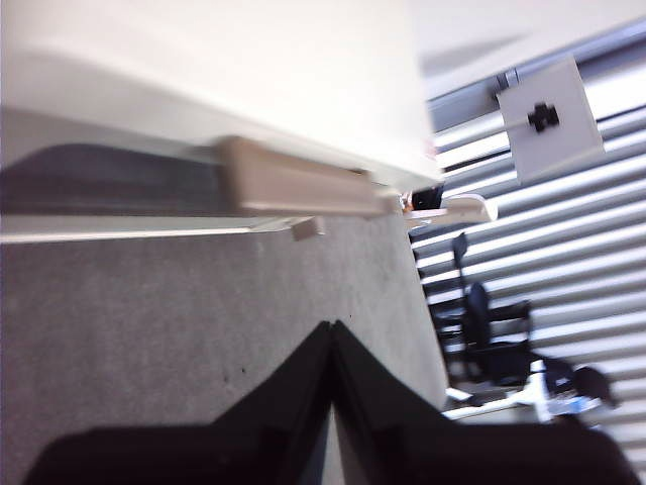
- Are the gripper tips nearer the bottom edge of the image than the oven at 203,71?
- yes
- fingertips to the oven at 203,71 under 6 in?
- yes
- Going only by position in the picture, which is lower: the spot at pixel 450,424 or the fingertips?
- the spot at pixel 450,424
